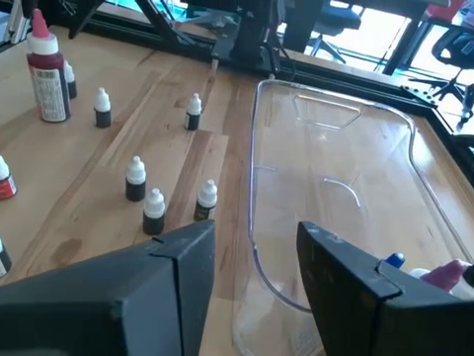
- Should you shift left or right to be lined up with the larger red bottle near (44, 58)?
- Left, that's it.
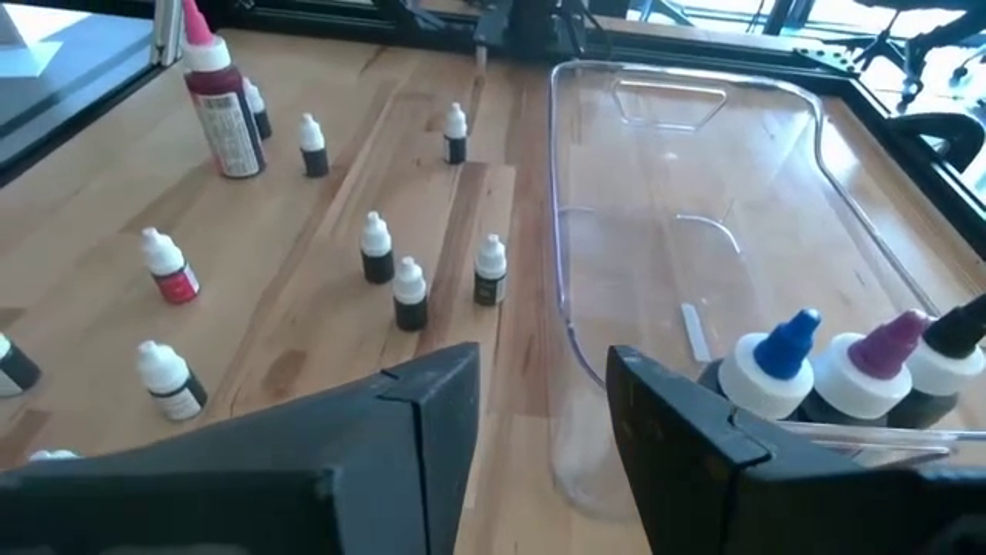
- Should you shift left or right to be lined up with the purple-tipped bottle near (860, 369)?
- Right, that's it.
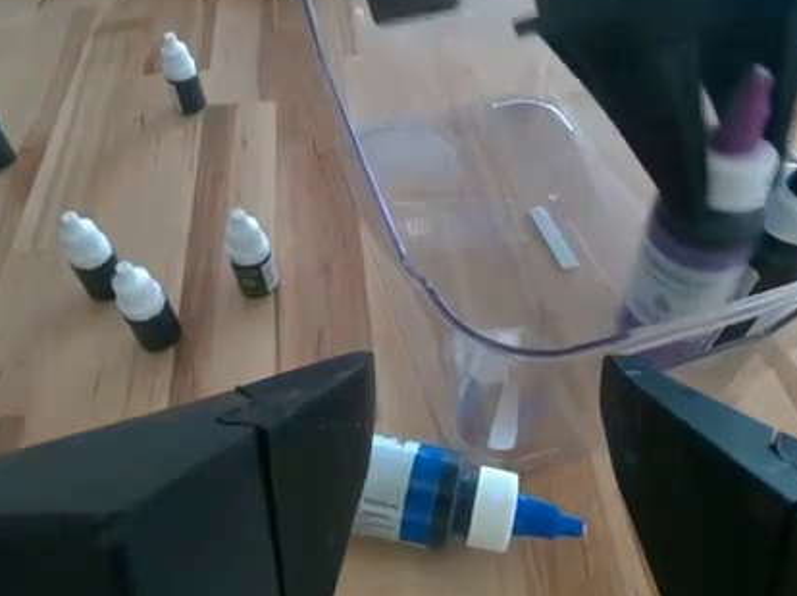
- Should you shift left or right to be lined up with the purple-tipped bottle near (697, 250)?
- Right, that's it.
